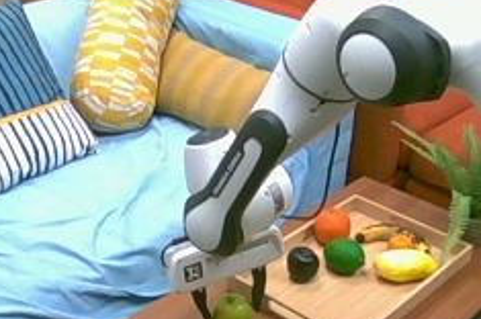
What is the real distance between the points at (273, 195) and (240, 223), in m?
0.09
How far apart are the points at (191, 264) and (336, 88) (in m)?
0.44
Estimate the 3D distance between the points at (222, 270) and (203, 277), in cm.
3.3
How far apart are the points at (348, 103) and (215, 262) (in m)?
0.41
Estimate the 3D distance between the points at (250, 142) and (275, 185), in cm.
15.2
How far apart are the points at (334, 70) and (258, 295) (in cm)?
52.9
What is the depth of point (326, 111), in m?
0.99
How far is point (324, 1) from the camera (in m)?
0.93
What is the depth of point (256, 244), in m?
1.33
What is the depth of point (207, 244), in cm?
113.1
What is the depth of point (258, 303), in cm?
139.8
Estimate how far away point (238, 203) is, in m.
1.07
